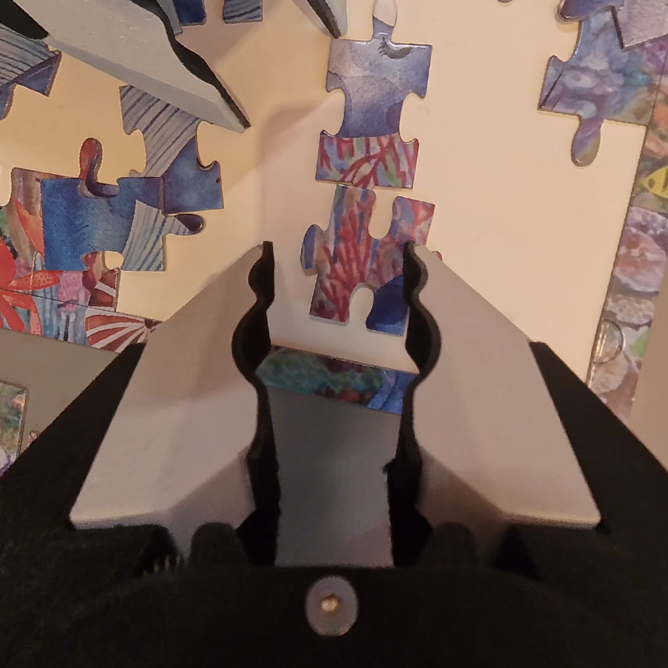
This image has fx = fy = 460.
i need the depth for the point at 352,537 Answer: The camera is 18 centimetres from the point at 352,537.
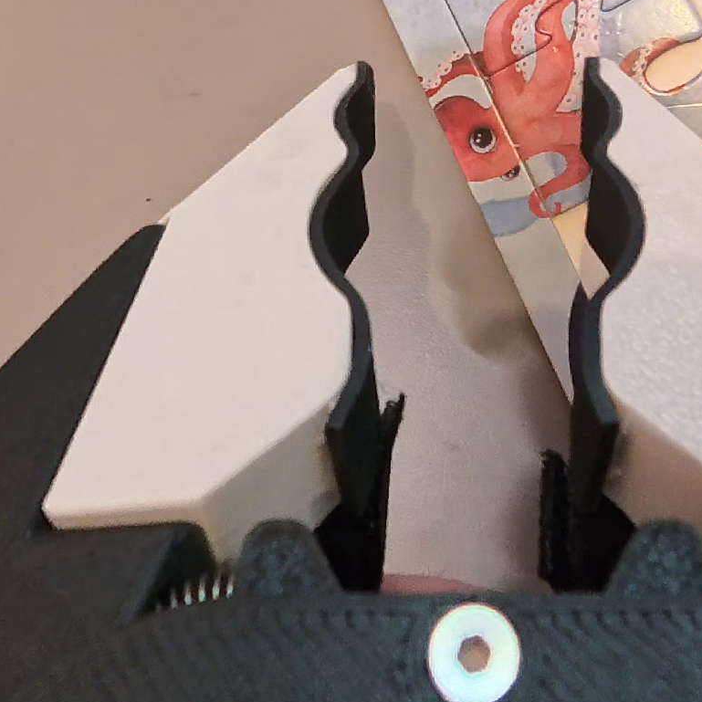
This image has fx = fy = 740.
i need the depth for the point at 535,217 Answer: The camera is 16 centimetres from the point at 535,217.
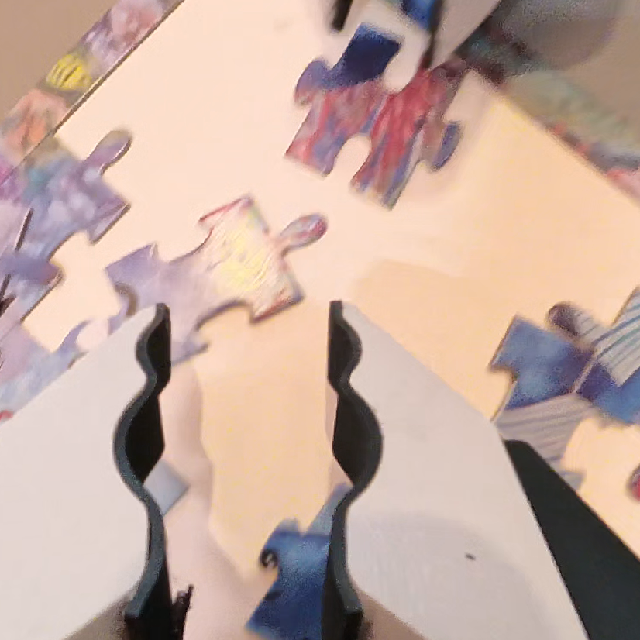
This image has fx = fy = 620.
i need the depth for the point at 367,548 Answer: The camera is 7 centimetres from the point at 367,548.
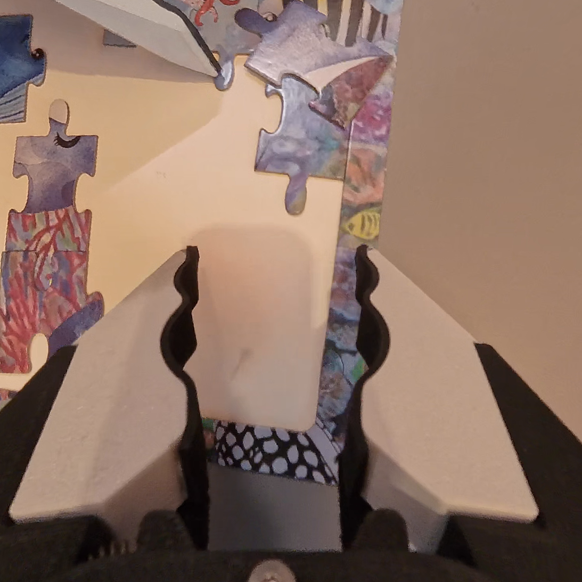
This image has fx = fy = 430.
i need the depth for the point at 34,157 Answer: The camera is 17 centimetres from the point at 34,157.
